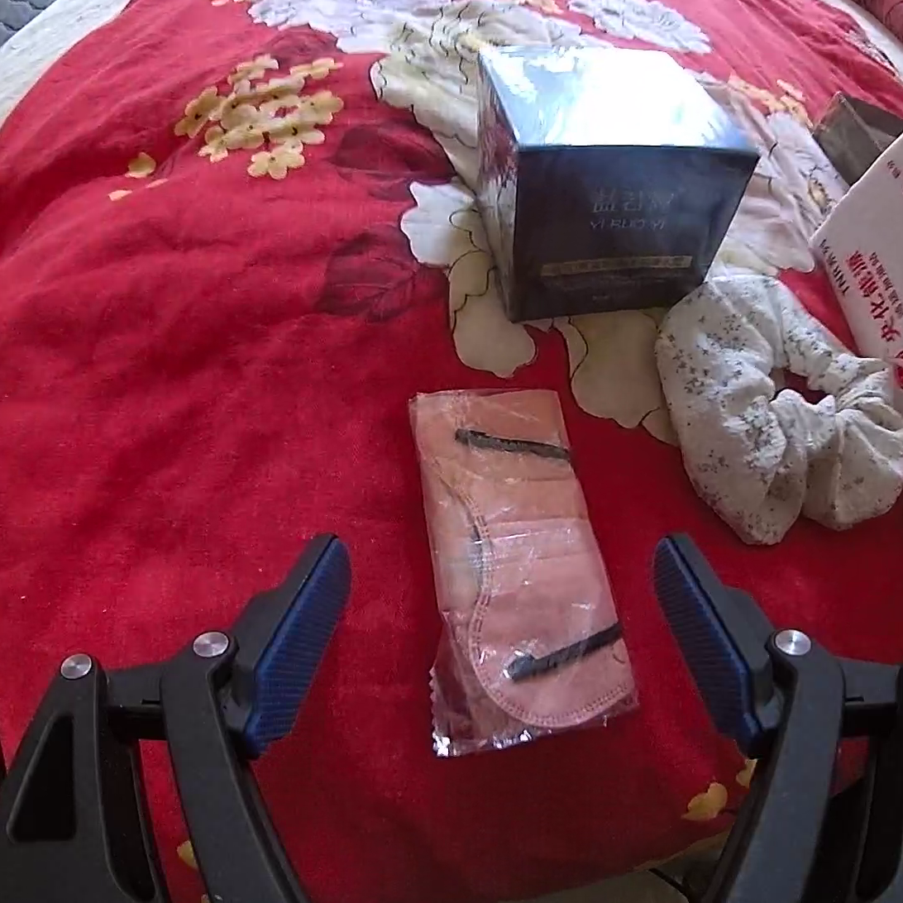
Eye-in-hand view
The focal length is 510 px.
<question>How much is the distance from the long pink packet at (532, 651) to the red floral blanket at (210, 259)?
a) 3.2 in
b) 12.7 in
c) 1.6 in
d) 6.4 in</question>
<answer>d)</answer>
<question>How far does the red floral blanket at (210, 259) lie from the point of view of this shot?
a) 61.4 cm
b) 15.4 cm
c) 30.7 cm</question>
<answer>b)</answer>
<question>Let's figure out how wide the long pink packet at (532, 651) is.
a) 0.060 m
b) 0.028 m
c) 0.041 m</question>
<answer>c)</answer>
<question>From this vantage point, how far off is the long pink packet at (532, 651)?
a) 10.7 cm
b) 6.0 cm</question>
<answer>a)</answer>
